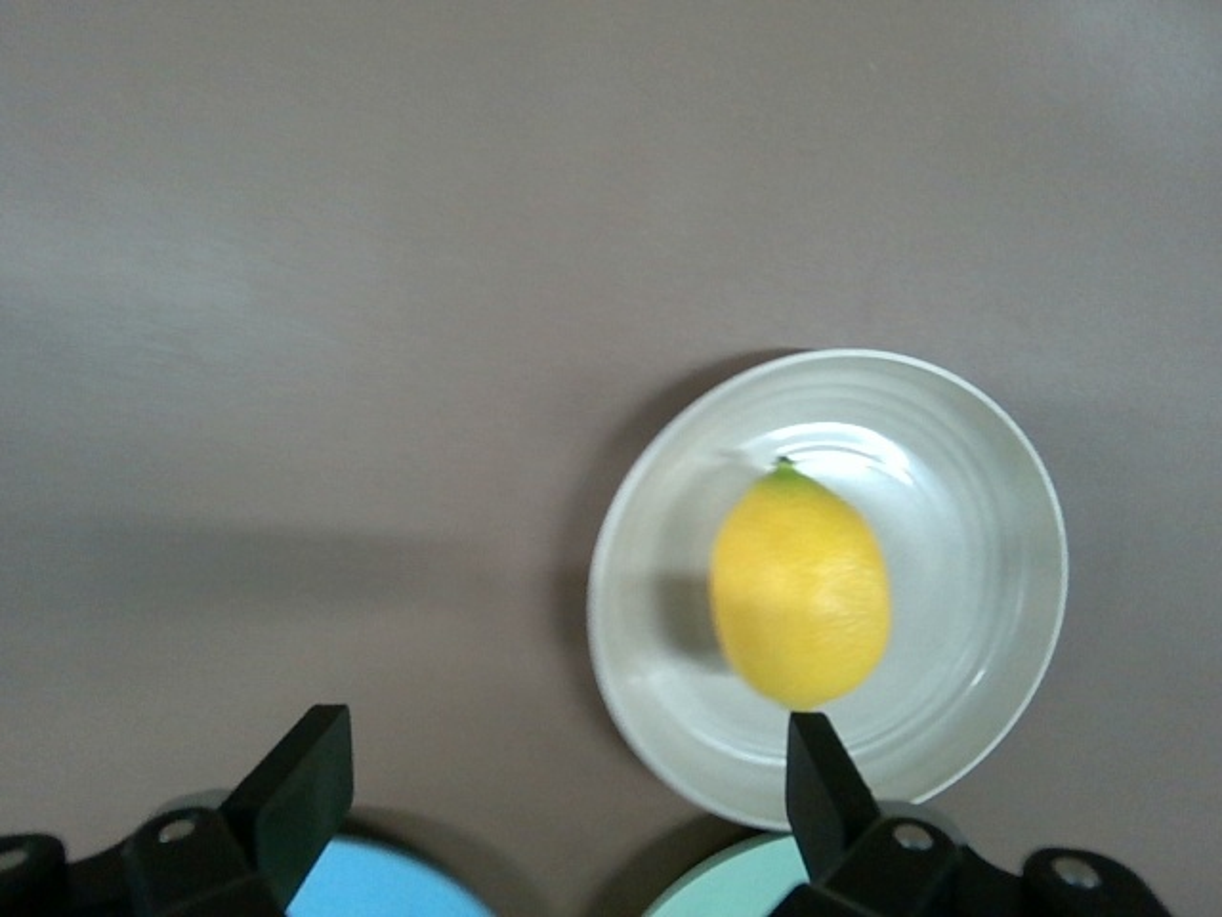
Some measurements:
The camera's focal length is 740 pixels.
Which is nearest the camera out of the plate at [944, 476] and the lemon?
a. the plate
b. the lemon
b
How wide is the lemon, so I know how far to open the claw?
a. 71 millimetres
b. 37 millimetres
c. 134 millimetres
a
